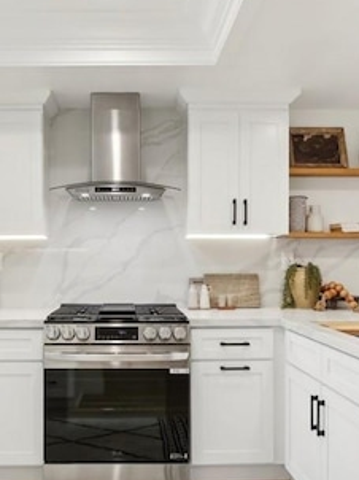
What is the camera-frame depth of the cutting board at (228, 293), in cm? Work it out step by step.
Edges: (203, 281), (259, 281)
Real span across the view ≈ 39.0 cm
Apparent span = 259 - 203 = 56 px
Focal length ≈ 520 px
Depth = focal length · real span / apparent span = 520 · 39.0 / 56 = 362.1 cm
